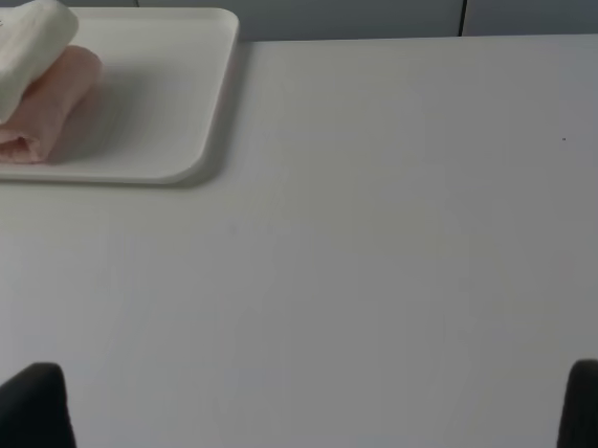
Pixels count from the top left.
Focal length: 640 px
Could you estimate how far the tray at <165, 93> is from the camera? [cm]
57.6 centimeters

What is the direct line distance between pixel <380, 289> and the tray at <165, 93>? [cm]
27.7 centimeters

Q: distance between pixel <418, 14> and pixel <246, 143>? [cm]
27.4 centimeters

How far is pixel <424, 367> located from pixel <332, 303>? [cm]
7.3 centimeters

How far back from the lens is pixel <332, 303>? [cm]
43.0 centimeters

